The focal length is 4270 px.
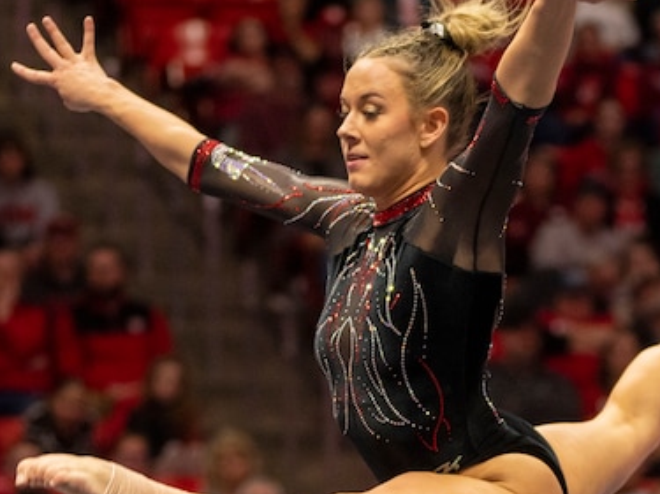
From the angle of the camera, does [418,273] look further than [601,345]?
No

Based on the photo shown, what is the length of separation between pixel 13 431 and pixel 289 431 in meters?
1.78

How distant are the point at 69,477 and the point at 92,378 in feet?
37.7

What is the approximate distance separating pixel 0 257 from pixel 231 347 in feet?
7.30

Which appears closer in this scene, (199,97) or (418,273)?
(418,273)

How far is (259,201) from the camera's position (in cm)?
1042

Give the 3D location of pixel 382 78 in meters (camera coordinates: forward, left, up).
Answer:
(9.42, -0.12, 0.37)

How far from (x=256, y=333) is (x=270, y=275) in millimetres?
342

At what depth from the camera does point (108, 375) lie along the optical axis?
63.8ft

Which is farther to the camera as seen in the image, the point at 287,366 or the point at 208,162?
the point at 287,366

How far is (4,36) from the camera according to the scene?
24.0 meters

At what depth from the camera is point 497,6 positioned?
9843 millimetres

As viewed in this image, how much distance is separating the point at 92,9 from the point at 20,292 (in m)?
4.71

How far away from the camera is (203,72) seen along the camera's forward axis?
22455 mm

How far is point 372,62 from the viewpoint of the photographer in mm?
9513

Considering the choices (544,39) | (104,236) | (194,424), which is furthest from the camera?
(104,236)

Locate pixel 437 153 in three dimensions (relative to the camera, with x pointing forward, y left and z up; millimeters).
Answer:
(9648, -243, 211)

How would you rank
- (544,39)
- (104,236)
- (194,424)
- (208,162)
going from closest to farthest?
(544,39) < (208,162) < (194,424) < (104,236)

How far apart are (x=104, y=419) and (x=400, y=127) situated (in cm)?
950

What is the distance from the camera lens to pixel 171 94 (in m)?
21.8

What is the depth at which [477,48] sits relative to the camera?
32.1 feet

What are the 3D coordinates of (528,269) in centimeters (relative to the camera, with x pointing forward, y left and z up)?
(2122, -99, -11)

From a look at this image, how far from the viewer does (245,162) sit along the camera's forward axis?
1050 centimetres
